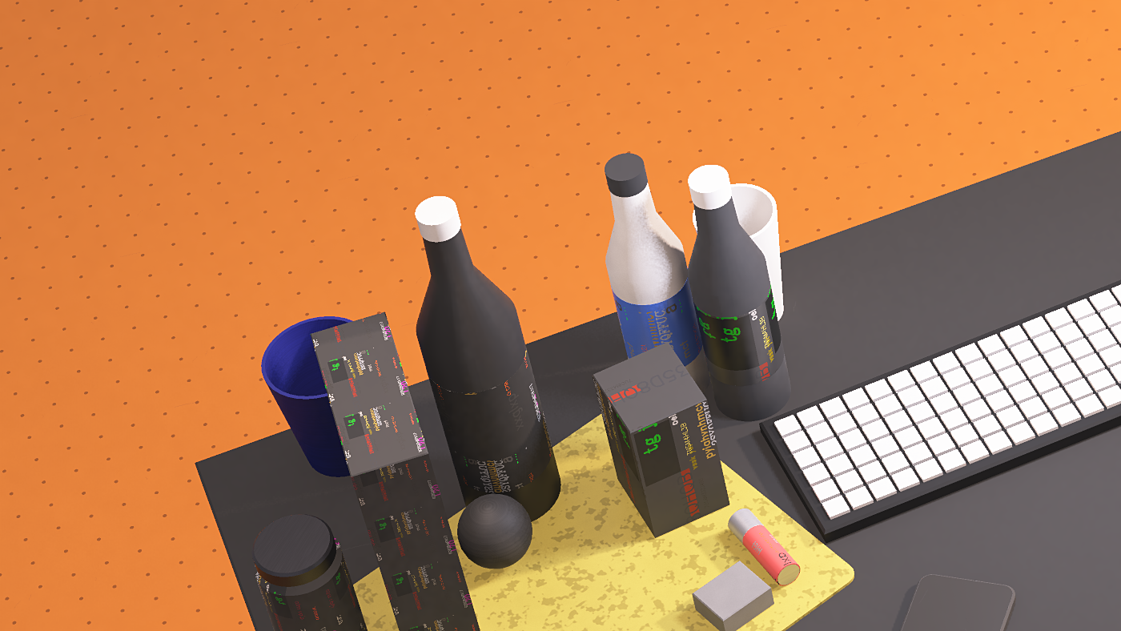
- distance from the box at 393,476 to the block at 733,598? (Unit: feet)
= 0.9
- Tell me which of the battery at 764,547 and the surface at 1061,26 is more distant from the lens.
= surface at 1061,26
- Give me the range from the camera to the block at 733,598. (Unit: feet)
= 9.8
